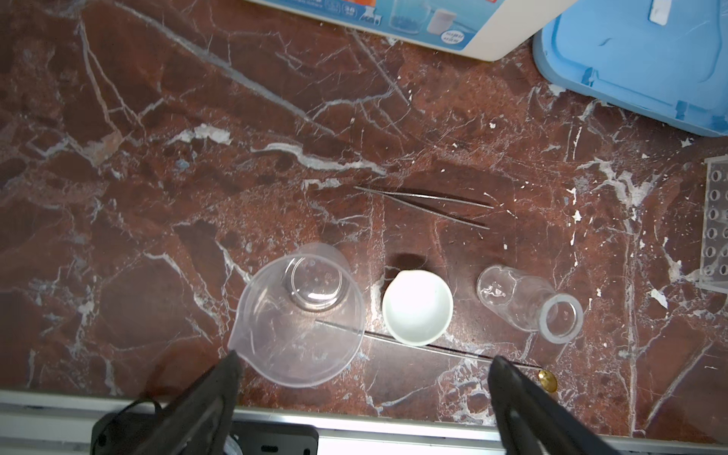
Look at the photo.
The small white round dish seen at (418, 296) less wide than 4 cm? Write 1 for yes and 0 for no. 0
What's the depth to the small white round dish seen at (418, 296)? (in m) 0.242 m
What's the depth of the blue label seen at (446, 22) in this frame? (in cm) 19.7 cm
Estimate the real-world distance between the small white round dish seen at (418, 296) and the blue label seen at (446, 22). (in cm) 21.4 cm
